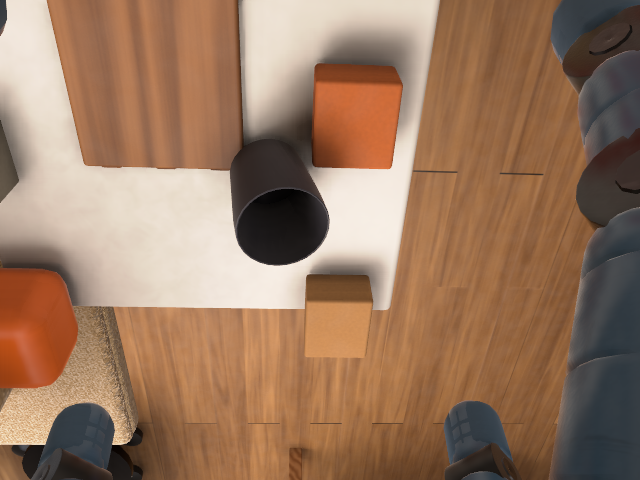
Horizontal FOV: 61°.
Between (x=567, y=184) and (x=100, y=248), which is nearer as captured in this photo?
(x=100, y=248)

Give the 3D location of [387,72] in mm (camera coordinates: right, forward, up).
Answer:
(72, 571, 178)

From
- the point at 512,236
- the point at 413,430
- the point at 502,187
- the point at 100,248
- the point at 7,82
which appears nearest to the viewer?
the point at 7,82

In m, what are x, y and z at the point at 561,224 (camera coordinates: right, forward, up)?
(0.708, 1.578, 0.045)

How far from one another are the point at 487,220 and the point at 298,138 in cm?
105.5

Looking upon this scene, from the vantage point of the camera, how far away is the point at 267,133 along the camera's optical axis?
636 mm

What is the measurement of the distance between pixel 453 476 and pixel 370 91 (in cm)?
45.3

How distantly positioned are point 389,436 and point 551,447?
68.7cm

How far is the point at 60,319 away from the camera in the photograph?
71.3 cm

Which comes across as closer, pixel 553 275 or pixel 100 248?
pixel 100 248

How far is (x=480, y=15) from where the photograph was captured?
1.235 m

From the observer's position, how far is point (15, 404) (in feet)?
3.481

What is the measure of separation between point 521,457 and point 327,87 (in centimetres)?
218.3

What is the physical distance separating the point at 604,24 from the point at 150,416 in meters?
2.170

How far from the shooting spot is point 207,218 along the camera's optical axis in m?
0.702

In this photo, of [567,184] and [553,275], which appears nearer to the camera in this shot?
[567,184]

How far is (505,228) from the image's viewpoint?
5.184 ft

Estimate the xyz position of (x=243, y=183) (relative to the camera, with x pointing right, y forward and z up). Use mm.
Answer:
(-81, 567, 60)

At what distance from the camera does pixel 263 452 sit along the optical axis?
218.0 cm

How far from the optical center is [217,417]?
2042 mm

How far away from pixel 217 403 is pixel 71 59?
1640 mm

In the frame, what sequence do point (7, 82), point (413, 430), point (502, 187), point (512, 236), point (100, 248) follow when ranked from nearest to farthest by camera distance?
point (7, 82) → point (100, 248) → point (502, 187) → point (512, 236) → point (413, 430)

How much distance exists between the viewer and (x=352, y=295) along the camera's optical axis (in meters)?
0.723
